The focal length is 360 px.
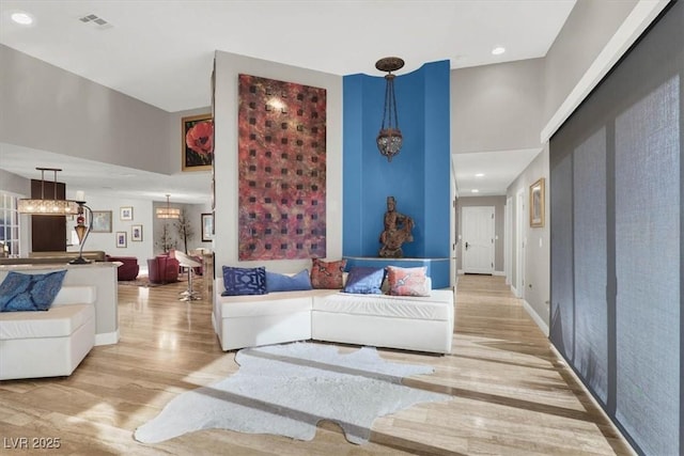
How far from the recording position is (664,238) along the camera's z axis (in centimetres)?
175

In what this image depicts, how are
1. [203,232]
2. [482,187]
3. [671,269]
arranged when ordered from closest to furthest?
[671,269] < [482,187] < [203,232]

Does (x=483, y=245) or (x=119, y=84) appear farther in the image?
(x=483, y=245)

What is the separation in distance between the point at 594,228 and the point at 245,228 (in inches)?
145

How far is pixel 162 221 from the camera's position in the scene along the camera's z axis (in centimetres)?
1205

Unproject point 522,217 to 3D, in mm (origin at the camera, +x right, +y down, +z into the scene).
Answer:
(3194, -190, 6336)

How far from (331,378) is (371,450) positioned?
3.26 feet

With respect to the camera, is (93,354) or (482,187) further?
(482,187)

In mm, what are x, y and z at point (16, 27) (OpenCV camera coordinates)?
(-3404, -2101, 3736)

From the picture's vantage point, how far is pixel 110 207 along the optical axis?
11.0 meters

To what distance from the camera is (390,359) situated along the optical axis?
3.51 m

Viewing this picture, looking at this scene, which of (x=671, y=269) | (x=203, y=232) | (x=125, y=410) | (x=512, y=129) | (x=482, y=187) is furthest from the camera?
(x=203, y=232)

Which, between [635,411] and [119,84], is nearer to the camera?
[635,411]

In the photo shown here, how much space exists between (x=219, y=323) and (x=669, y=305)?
3778 millimetres

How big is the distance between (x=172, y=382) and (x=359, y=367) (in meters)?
1.59

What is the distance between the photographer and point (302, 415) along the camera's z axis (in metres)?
2.41

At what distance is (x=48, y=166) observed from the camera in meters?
5.46

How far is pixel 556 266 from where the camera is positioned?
3754mm

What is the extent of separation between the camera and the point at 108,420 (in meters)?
2.37

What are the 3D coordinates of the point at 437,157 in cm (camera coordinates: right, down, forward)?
(134, -99, 502)

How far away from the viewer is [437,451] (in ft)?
6.70

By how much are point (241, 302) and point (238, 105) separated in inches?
98.9

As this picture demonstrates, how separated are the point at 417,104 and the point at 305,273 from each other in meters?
2.87
